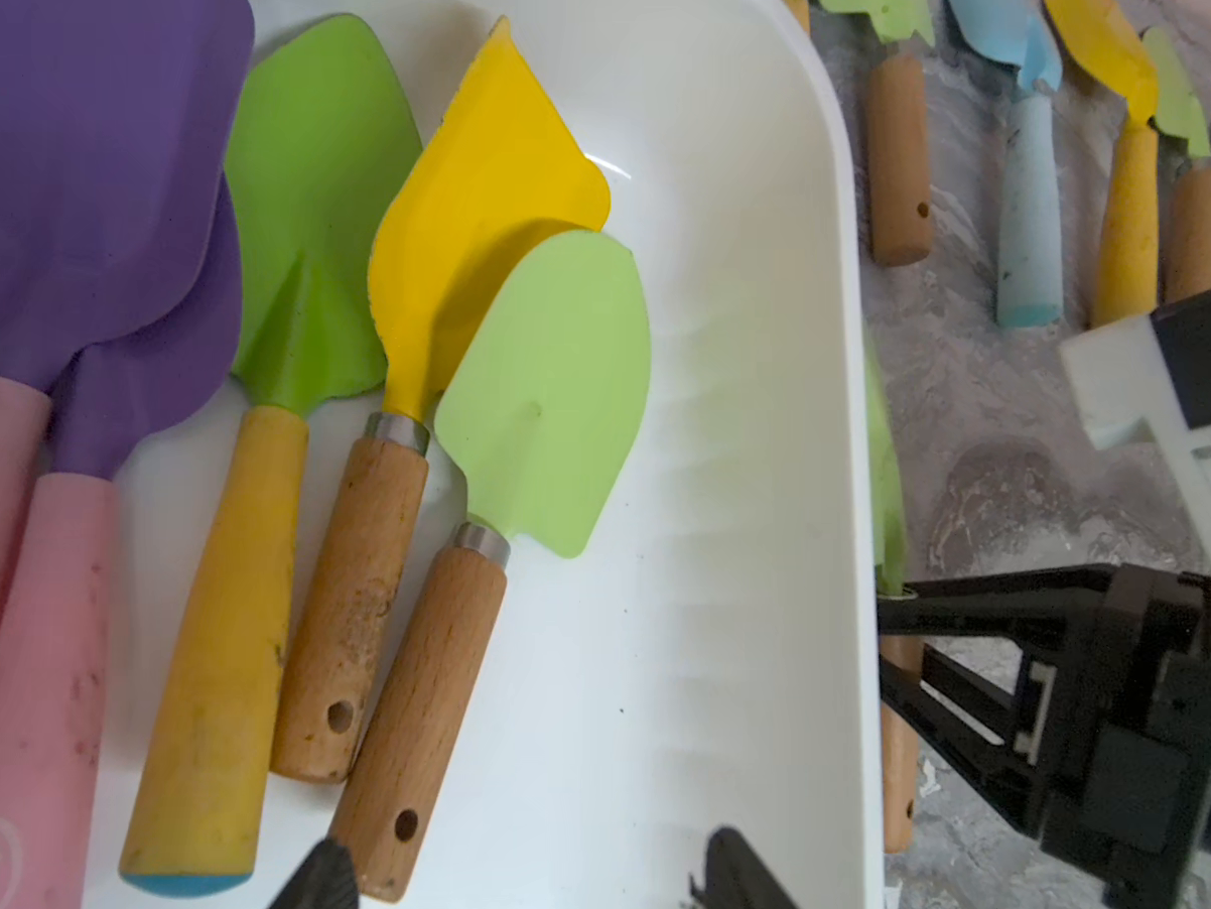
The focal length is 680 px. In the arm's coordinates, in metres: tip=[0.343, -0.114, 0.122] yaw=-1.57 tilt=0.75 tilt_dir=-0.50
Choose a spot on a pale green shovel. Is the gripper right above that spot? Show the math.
Pale green shovel: pixel (548, 385)
Spot straight below the gripper: (403, 757)
Offset right in the picture ≈ 0.040 m
Offset up in the picture ≈ 0.093 m
Picture right, in the arm's axes = (cos(yaw), sin(yaw)) = (cos(-1.57), sin(-1.57)) = (0.001, -1.000)
Picture up, in the arm's axes = (-sin(yaw), cos(yaw)) = (1.000, 0.001)
Move = offset right × picture right + offset up × picture up = 0.040 × (0.001, -1.000) + 0.093 × (1.000, 0.001) = (0.093, -0.040) m
New position = tip + move = (0.343, -0.114) + (0.093, -0.040) = (0.436, -0.154) m
Length of the move = √(0.093² + (-0.040)²) = 0.101 m
Lined up (within 0.02 m)? 0.101 ≥ 0.02, so no
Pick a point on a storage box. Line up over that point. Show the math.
Storage box: pixel (853, 385)
Spot straight below the gripper: (403, 757)
Offset right in the picture ≈ 0.108 m
Offset up in the picture ≈ 0.088 m
Picture right, in the arm's axes = (cos(yaw), sin(yaw)) = (cos(-1.57), sin(-1.57)) = (0.001, -1.000)
Picture up, in the arm's axes = (-sin(yaw), cos(yaw)) = (1.000, 0.001)
Move = offset right × picture right + offset up × picture up = 0.108 × (0.001, -1.000) + 0.088 × (1.000, 0.001) = (0.088, -0.108) m
New position = tip + move = (0.343, -0.114) + (0.088, -0.108) = (0.431, -0.222) m
Length of the move = √(0.088² + (-0.108)²) = 0.139 m
Lined up to begin with (within 0.02 m)? 0.139 ≥ 0.02, so no
